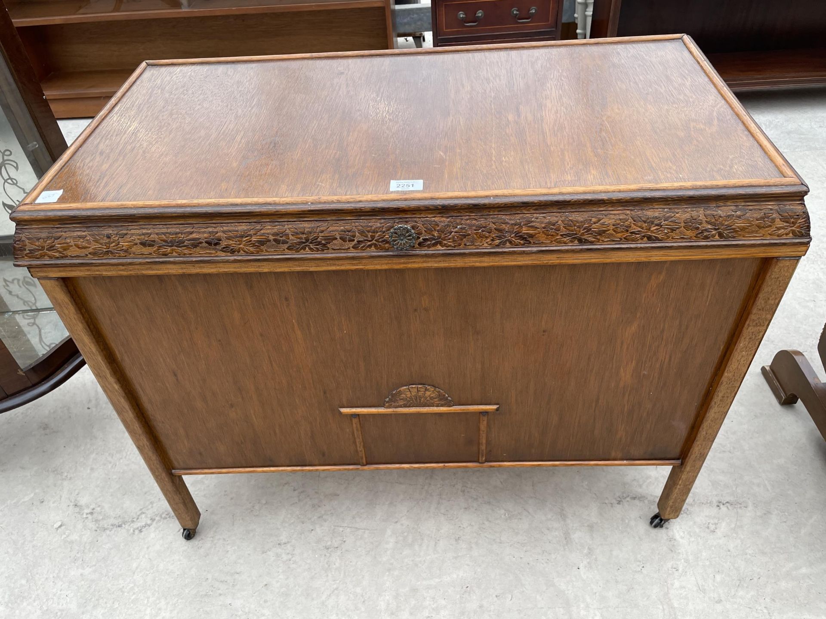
Query: Tell me how long the front panel located at (423, 332) is, end to end.
Result: ~797 millimeters.
Query: Actual length of the fan shaped carving located at (417, 397), please.
Result: ~90 millimeters.
Query: What's the straight distance from the fan shaped carving located at (417, 397) over to the chest lid located at (417, 157)?
Result: ~331 millimeters.
Query: Along its longest axis, how long is the chest lid located at (417, 157)?
Result: ~916 millimeters.
Query: What's the distance to the dark wood furniture leg located at (727, 384) from the camera position?
Result: ~1193 millimeters.
